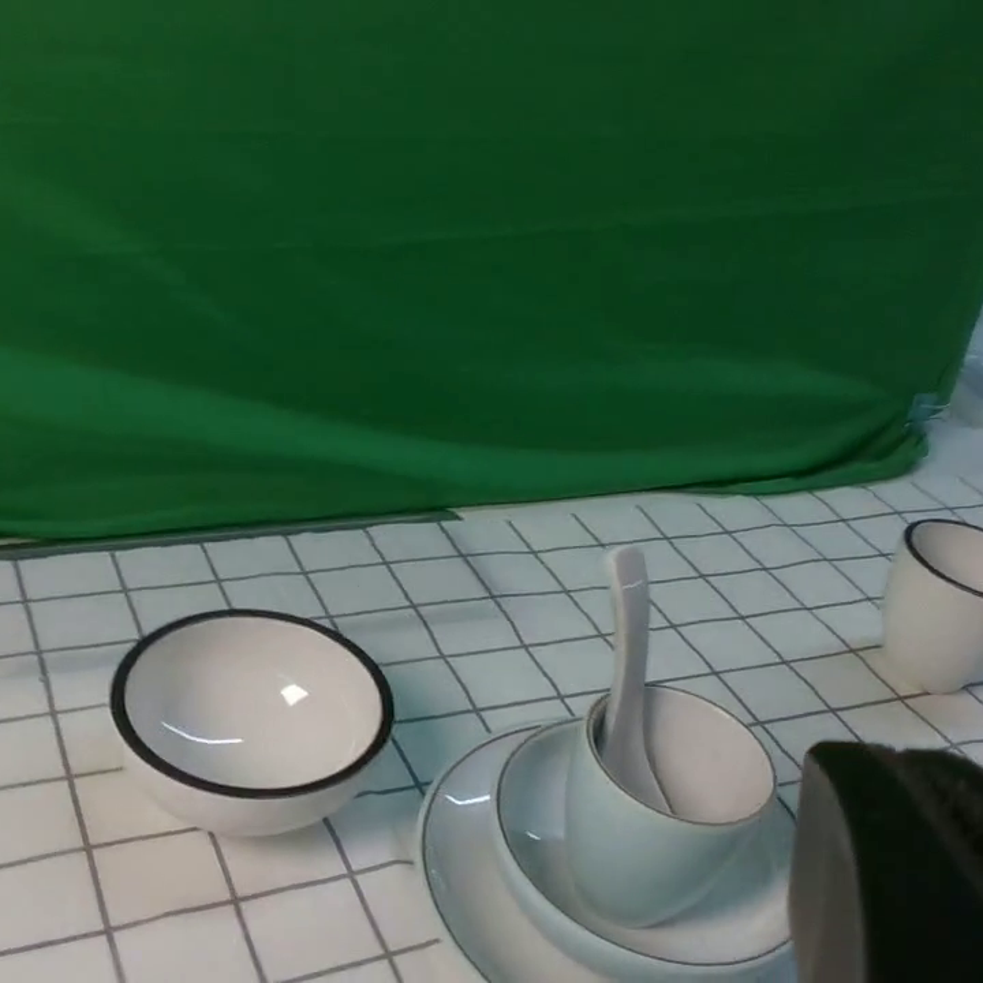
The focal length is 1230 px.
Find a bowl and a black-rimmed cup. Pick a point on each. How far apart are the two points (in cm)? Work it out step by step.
Bowl: at (253, 705), depth ≈ 52.8 cm
Black-rimmed cup: at (968, 585), depth ≈ 67.1 cm
Difference across the image ≈ 37.0 cm
Depth difference = 67.1 - 52.8 = 14.3 cm
Straight-line distance = sqrt(difference across the image^2 + depth difference^2) = sqrt(37.0^2 + 14.3^2) = 39.7 cm
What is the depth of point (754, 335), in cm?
78.2
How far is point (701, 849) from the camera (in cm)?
43.5
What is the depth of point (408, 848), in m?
0.510
